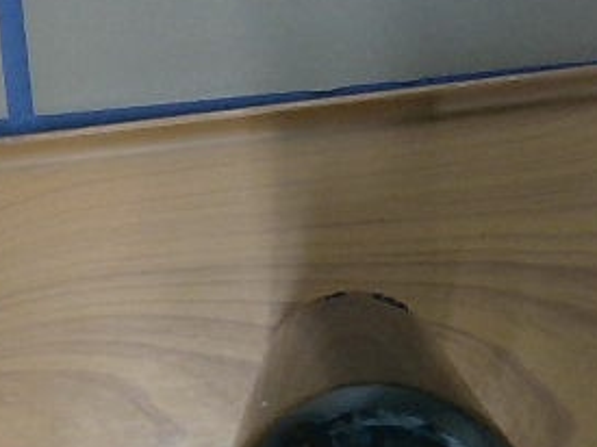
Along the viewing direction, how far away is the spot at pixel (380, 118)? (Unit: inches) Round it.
15 inches.
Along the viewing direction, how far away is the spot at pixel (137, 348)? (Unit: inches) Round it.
15 inches.
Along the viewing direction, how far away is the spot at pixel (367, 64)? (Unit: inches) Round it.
15 inches.
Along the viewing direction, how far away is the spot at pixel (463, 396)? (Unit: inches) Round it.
9 inches.
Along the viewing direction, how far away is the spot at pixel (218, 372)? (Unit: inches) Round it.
15 inches.
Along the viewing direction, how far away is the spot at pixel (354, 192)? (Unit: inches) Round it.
15 inches.
